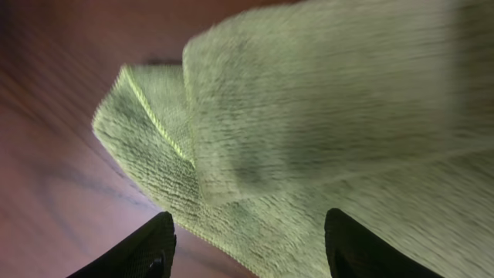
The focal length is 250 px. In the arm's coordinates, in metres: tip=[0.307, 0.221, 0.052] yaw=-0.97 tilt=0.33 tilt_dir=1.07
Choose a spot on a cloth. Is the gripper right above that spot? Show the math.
Cloth: pixel (319, 112)
Spot straight below the gripper: (259, 183)
Error right in the image ≈ 0.034 m
Error up in the image ≈ 0.042 m
Image right, in the arm's axes = (cos(yaw), sin(yaw)) = (cos(-0.97), sin(-0.97)) = (0.565, -0.825)
Image up, in the arm's axes = (-sin(yaw), cos(yaw)) = (0.825, 0.565)
Move = error right × image right + error up × image up = 0.034 × (0.565, -0.825) + 0.042 × (0.825, 0.565) = (0.054, -0.004) m
New position = tip + move = (0.307, 0.221) + (0.054, -0.004) = (0.361, 0.217) m
Distance to move = √(0.054² + (-0.004)²) = 0.054 m
Lined up (within 0.02 m)? 0.054 ≥ 0.02, so no
